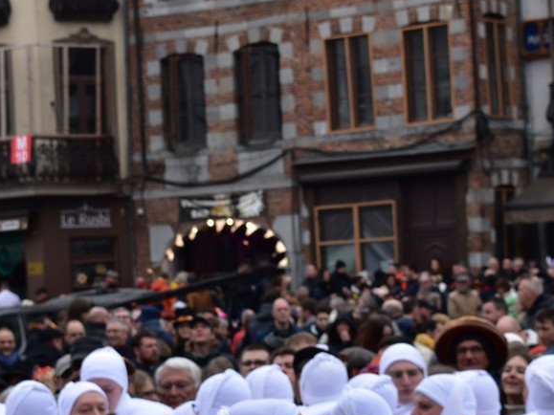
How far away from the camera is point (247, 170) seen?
33394 millimetres

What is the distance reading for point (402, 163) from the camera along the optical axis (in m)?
31.9

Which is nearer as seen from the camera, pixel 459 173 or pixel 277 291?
pixel 277 291

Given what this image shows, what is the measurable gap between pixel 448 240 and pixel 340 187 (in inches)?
97.0

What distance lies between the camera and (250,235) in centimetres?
3384

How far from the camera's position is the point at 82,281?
3083 centimetres

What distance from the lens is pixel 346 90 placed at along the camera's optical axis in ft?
107

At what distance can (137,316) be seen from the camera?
2121 cm

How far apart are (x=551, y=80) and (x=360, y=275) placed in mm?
6645

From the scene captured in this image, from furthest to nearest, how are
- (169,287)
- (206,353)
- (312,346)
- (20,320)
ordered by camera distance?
(169,287)
(20,320)
(206,353)
(312,346)

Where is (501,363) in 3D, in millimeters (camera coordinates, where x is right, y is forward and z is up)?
(1531, 11447, -1067)

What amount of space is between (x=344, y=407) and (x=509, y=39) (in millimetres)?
25486

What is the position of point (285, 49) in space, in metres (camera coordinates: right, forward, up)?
(0.17, 33.21, 3.14)

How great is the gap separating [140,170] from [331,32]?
198 inches

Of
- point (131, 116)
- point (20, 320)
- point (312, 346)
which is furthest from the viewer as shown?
point (131, 116)

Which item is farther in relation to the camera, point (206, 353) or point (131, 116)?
point (131, 116)

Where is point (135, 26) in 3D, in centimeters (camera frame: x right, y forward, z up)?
(-295, 3478, 378)

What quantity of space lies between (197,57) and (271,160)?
2.89 metres

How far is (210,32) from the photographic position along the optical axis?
33.9 metres

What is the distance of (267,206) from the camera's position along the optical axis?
1305 inches

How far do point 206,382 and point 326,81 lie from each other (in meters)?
24.0

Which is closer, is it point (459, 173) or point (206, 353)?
point (206, 353)

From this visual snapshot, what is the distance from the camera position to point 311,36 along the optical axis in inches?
1297
